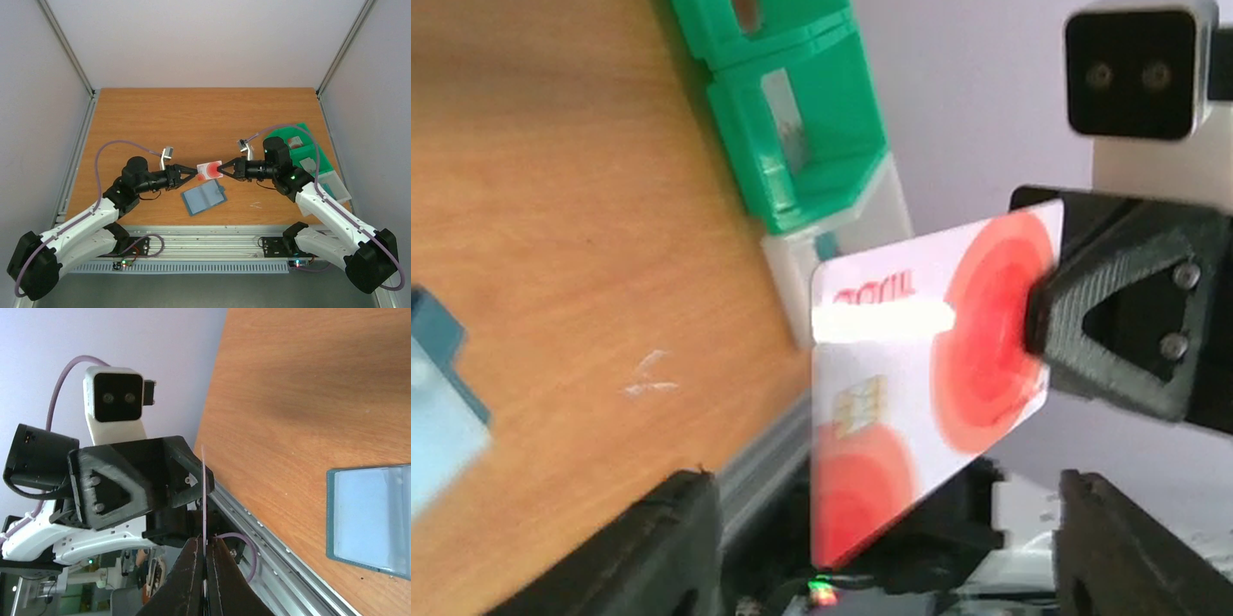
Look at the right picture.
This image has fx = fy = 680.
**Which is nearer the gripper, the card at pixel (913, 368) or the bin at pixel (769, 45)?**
card

